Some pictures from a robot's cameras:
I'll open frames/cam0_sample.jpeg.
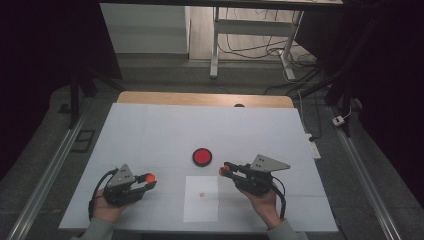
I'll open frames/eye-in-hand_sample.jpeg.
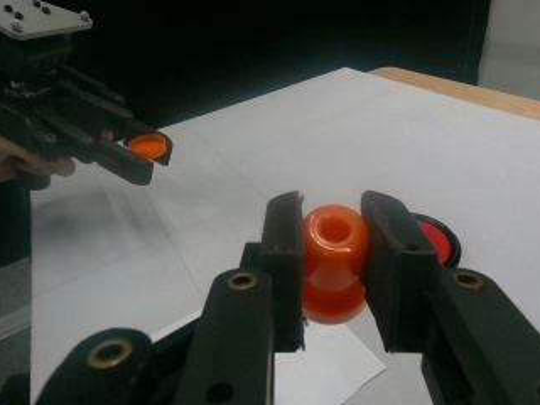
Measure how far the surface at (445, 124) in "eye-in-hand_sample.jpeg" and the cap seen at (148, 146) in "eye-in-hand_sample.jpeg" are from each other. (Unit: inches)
12.6

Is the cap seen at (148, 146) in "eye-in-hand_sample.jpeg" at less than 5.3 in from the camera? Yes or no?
no

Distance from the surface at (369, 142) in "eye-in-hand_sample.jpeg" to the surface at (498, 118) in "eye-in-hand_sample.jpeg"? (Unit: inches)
6.0

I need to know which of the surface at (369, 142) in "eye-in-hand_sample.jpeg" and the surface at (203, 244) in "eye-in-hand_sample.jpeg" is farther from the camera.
surface at (369, 142) in "eye-in-hand_sample.jpeg"

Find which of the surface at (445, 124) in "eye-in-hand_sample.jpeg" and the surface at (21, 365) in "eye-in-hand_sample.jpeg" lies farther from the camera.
surface at (21, 365) in "eye-in-hand_sample.jpeg"

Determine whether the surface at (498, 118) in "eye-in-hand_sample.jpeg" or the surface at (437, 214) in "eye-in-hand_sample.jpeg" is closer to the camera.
surface at (437, 214) in "eye-in-hand_sample.jpeg"

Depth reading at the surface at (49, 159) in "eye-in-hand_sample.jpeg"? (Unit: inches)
10.5

